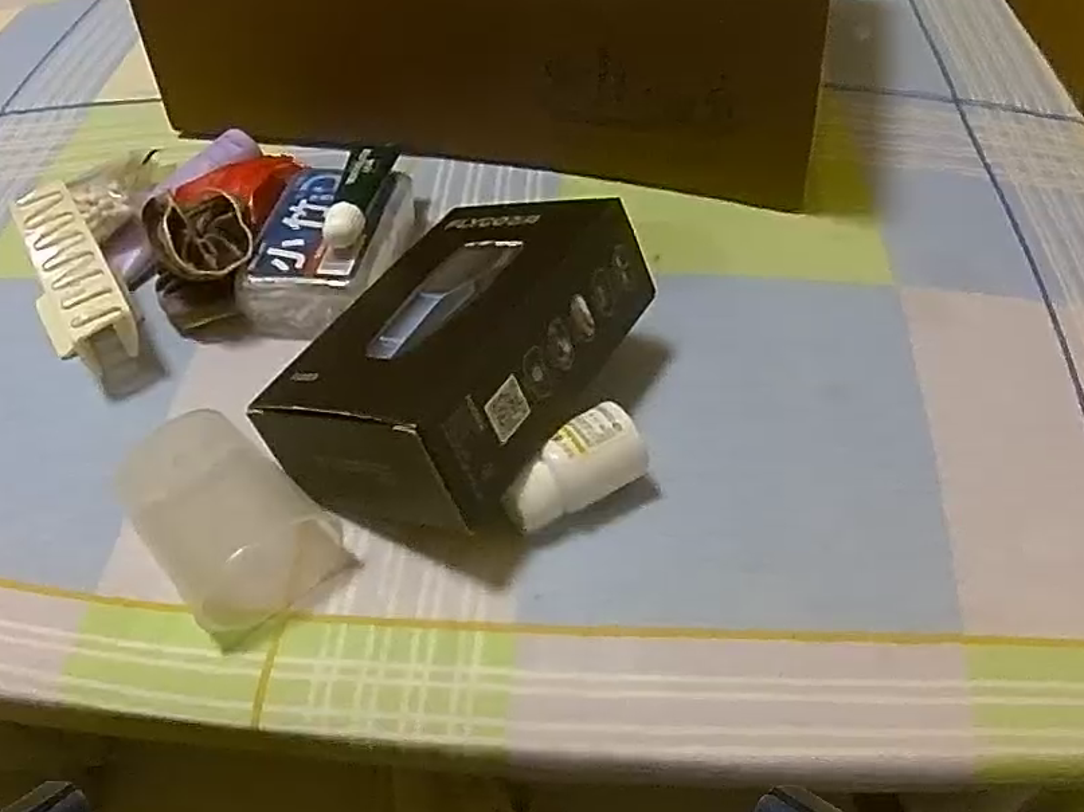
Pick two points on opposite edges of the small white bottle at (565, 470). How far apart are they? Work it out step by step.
Physical size ≈ 5.0 cm
Endpoints: (505, 504), (637, 431)
Size in the image = √((637 − 505)² + (504 − 431)²) = 151 px
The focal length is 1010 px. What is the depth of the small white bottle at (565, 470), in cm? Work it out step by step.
Distance from the camera = focal length × physical size / size in the image = 1010 × 5.0 / 151 = 33.4 cm
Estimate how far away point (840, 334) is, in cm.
37.0
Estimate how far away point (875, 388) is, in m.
0.352
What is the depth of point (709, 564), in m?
0.317
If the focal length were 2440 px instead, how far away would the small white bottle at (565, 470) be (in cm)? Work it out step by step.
Distance from the camera = focal length × physical size / size in the image = 2440 × 5.0 / 151 = 80.8 cm
